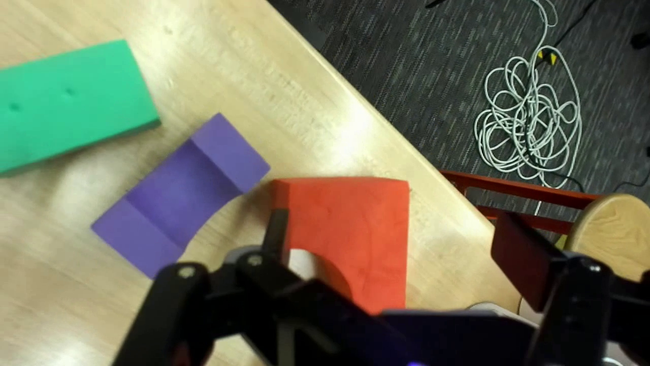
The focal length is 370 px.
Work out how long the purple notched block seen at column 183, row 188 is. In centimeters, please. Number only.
7.5
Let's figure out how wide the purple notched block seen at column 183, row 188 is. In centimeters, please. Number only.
3.5
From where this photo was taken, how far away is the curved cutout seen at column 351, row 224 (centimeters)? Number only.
20.1
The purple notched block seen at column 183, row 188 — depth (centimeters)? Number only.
17.7
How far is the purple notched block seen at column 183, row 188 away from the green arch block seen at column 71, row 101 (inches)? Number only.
2.2
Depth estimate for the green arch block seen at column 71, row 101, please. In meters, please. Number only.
0.155
